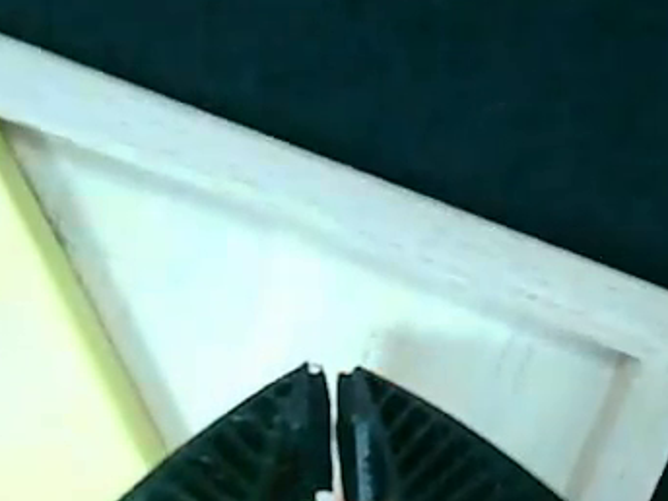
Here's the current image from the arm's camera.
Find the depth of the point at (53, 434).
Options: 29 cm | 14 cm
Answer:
14 cm
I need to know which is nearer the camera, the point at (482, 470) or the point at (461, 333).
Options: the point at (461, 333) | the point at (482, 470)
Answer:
the point at (482, 470)
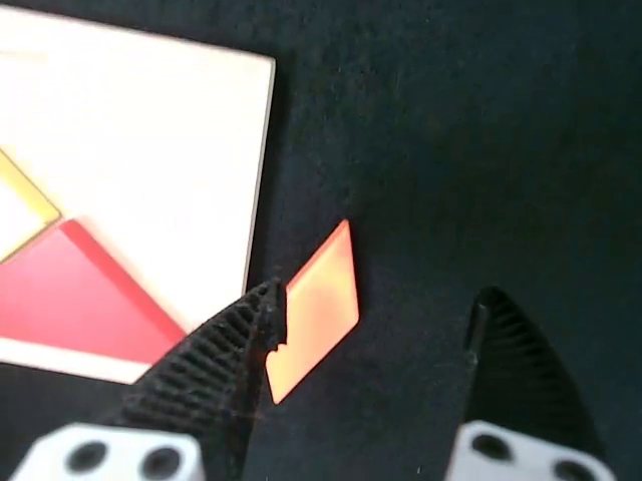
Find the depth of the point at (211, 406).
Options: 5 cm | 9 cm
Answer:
9 cm
